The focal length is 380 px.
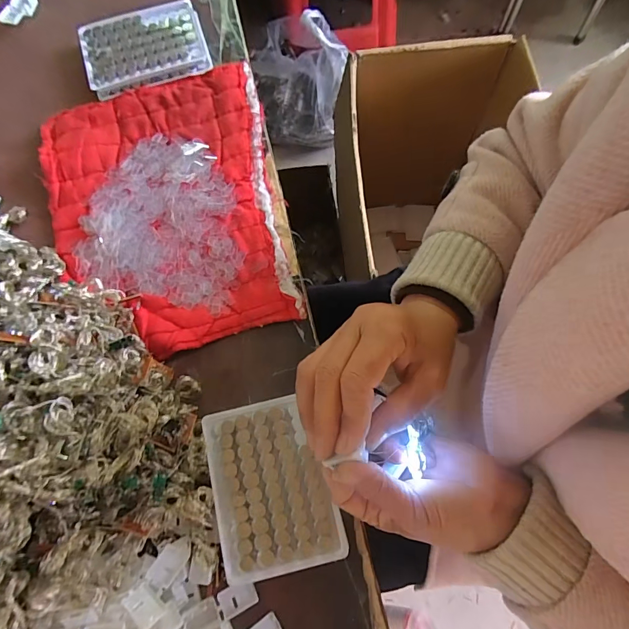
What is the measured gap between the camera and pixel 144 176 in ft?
1.343

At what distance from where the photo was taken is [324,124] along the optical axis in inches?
47.68

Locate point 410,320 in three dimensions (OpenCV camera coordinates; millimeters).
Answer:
(58, 5, 227)

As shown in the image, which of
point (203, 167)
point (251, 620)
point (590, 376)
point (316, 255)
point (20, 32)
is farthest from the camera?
point (316, 255)

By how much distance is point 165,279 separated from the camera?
370 mm

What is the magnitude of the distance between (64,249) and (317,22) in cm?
96.9

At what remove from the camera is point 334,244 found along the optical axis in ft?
3.554

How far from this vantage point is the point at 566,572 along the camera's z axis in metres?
0.213

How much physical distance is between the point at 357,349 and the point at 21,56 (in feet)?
1.786

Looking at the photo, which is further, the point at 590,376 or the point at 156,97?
the point at 156,97

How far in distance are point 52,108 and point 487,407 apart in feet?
1.770

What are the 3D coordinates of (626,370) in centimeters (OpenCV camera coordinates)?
(14.5, 2.7, 16.9)

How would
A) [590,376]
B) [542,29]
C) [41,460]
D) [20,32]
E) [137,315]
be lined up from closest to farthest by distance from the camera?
[590,376] < [41,460] < [137,315] < [20,32] < [542,29]

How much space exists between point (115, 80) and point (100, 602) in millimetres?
493

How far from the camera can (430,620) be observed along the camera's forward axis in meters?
0.557

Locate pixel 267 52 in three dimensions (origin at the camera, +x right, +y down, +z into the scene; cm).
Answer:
(-14.2, -79.9, 126.3)

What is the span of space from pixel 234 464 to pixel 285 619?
12.4 centimetres

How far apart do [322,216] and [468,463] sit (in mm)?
880

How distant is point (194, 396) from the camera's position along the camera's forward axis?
337mm

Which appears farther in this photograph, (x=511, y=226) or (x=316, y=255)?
(x=316, y=255)

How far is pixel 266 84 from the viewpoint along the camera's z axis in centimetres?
127.5

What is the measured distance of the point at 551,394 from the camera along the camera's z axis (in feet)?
0.639

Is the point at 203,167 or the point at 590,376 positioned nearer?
the point at 590,376
